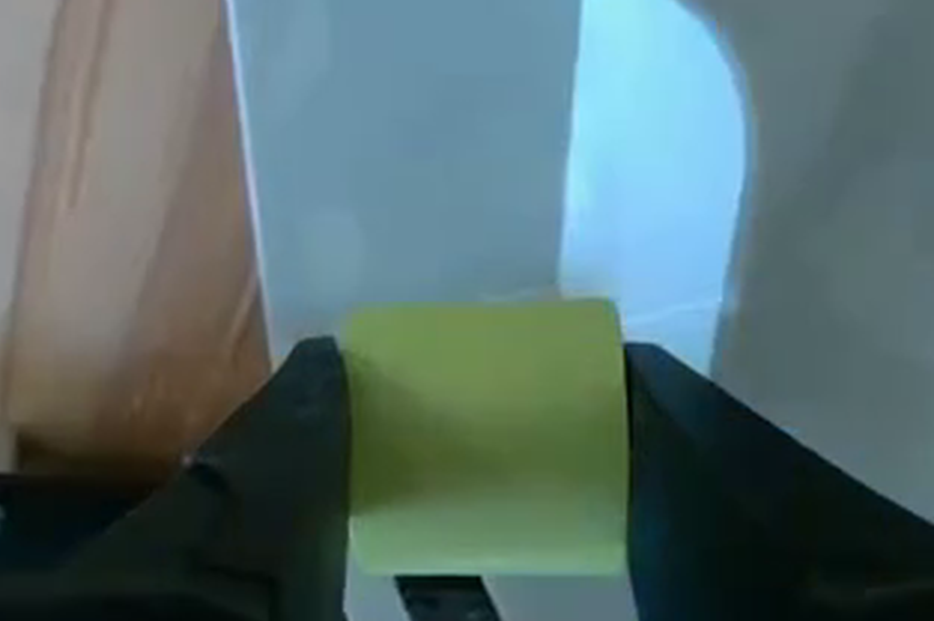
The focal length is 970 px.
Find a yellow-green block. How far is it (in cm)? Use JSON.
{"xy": [484, 380], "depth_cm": 9.8}
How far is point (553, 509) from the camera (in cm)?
9.5
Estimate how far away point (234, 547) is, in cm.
6.3
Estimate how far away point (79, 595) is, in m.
0.04
